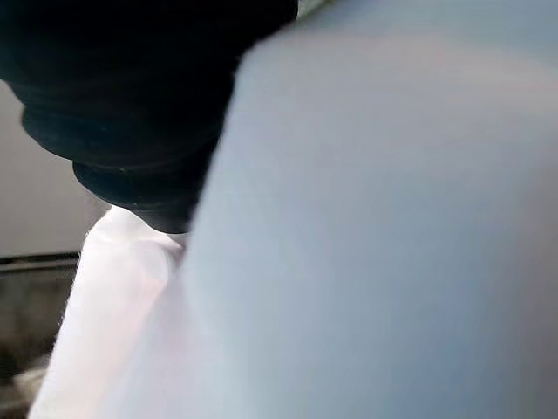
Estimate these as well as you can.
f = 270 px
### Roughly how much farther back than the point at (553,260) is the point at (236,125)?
1.3 inches

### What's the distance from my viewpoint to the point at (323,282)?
2.7 inches

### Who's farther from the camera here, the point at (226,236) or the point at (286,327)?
The point at (226,236)

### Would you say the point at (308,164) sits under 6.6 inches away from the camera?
Yes

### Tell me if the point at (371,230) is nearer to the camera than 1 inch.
No

